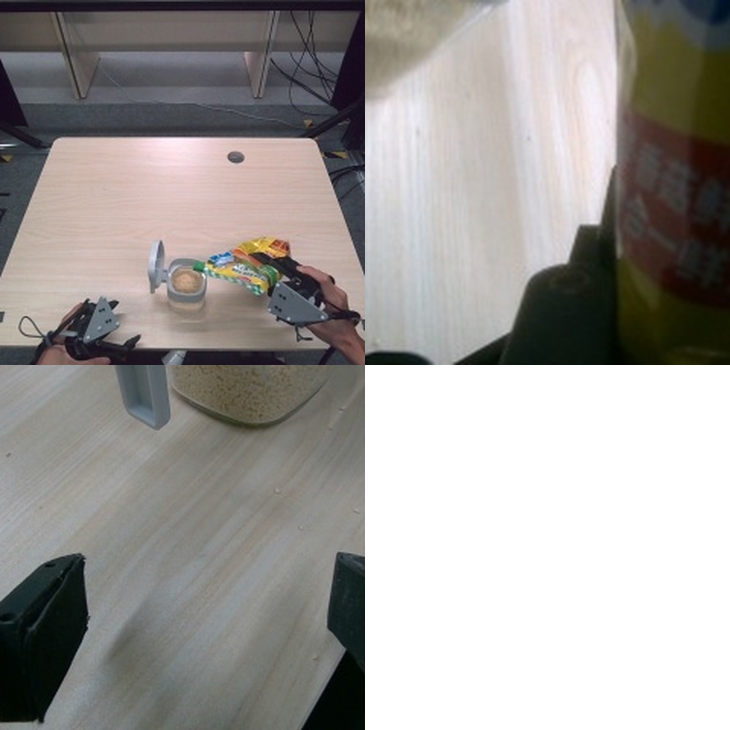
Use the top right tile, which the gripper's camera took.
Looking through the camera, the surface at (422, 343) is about 0.188 meters away.
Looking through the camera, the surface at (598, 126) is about 0.298 meters away.
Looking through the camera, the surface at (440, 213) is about 0.210 meters away.
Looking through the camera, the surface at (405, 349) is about 0.183 meters away.
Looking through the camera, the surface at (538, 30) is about 0.292 meters away.
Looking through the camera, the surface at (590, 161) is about 0.283 meters away.
